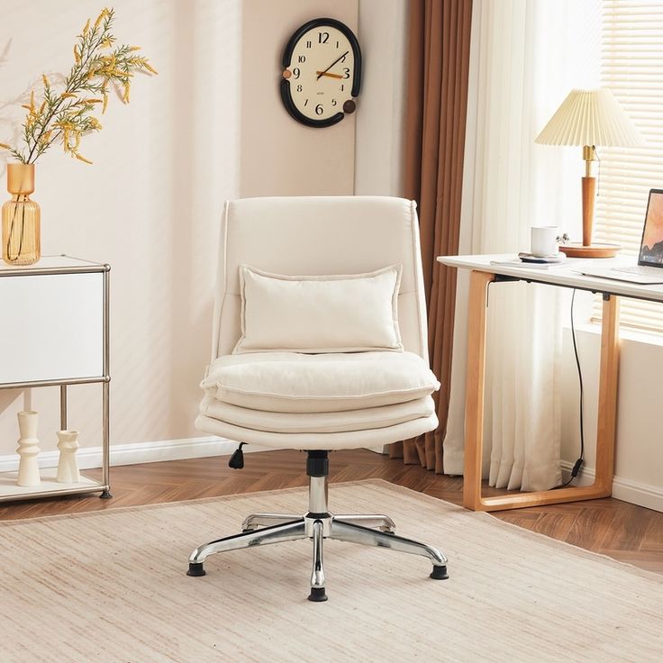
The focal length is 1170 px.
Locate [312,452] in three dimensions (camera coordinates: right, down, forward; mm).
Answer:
(-49, 308, 2963)

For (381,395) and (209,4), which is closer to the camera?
(381,395)

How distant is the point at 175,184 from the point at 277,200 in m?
1.10

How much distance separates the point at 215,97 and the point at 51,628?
2281 mm

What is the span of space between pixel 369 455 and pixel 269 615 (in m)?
1.81

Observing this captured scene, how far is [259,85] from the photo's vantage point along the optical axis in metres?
4.42

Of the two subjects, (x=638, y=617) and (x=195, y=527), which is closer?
(x=638, y=617)

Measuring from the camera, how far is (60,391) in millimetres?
4016

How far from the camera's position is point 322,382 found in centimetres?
280

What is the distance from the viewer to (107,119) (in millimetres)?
4098

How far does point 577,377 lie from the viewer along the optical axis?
4062 mm

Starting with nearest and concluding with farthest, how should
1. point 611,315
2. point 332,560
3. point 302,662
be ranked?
point 302,662, point 332,560, point 611,315

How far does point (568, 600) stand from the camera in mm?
2863

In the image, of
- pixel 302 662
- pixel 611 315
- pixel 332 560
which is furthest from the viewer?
pixel 611 315

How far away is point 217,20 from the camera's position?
4289 millimetres

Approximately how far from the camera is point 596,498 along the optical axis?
3893mm

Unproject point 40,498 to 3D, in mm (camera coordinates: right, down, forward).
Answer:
(-948, 543, 3793)

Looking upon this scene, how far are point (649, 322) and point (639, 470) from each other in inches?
20.0

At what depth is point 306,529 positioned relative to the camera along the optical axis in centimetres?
303

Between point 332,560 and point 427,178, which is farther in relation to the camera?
point 427,178

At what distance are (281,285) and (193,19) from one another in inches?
58.7

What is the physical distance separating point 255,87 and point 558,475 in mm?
1817

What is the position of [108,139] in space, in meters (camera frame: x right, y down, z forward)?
(-0.78, -0.68, 4.11)
